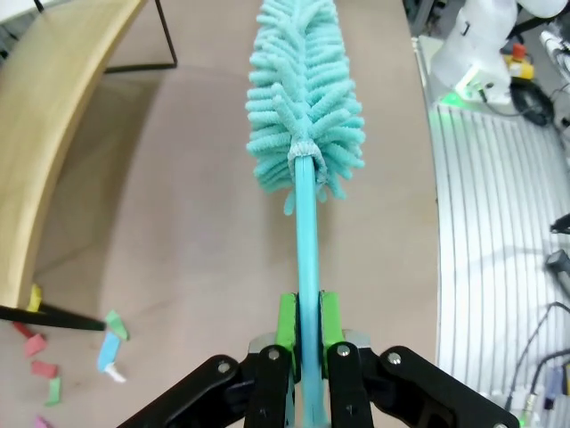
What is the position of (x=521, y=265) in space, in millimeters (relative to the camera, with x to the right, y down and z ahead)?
(453, 89, 514)

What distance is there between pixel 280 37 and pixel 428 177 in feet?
0.933

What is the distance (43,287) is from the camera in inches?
13.37

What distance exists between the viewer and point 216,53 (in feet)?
1.542

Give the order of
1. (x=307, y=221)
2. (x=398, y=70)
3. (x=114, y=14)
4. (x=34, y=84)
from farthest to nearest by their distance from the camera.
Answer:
(x=398, y=70) → (x=114, y=14) → (x=34, y=84) → (x=307, y=221)

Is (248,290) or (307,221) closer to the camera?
(307,221)

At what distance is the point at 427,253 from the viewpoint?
1.220ft

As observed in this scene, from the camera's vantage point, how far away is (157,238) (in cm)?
36.9

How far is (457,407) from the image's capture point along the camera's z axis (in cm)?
7.3

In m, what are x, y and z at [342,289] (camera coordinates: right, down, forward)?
(0.060, 0.078, 0.356)

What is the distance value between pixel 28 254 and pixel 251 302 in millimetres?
234

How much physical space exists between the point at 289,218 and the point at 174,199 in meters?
0.145

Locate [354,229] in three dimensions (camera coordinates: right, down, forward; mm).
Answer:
(77, 12, 379)

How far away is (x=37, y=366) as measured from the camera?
0.994 feet

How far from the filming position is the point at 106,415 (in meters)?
0.293

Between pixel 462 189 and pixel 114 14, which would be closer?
pixel 114 14

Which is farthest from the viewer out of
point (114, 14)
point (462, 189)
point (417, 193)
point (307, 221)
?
point (462, 189)

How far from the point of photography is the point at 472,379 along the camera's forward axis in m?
0.442

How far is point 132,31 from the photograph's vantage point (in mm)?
495

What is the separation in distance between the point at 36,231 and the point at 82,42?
21.8cm

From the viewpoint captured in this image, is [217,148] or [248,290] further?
[217,148]

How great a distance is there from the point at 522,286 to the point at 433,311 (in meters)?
0.315

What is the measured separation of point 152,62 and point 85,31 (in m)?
0.192
